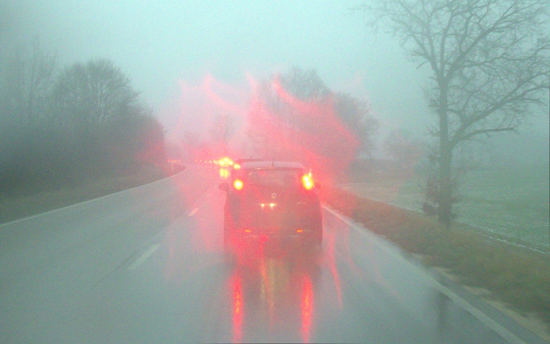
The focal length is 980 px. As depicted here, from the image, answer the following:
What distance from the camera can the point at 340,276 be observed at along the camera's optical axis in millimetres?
15469

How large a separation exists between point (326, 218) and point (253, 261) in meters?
1.35

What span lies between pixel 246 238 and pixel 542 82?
19290mm

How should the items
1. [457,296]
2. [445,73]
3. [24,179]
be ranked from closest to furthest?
[457,296]
[445,73]
[24,179]

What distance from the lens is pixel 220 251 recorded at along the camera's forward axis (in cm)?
1540

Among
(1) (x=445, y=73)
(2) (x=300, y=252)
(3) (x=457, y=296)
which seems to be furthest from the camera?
(1) (x=445, y=73)

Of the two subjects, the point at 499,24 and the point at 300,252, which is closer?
the point at 300,252

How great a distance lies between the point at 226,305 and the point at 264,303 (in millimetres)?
604

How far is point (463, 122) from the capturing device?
31.6 meters

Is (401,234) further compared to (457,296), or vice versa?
(401,234)

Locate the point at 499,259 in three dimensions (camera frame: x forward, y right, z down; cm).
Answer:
(1415, 326, 130)

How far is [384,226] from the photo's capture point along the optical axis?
20.8 m

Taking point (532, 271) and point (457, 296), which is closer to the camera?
point (457, 296)

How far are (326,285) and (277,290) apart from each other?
775mm

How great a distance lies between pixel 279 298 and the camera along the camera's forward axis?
609 inches

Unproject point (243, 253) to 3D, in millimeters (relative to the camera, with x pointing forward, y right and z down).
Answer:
(15371, -464, 1322)

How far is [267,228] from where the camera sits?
15468 millimetres

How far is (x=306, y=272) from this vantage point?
1542cm

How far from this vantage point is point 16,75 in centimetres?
4476

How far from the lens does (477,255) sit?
14.4m

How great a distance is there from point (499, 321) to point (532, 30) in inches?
955

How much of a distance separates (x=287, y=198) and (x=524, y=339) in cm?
757

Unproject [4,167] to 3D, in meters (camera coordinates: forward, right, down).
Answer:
(39.63, -10.83, -0.02)
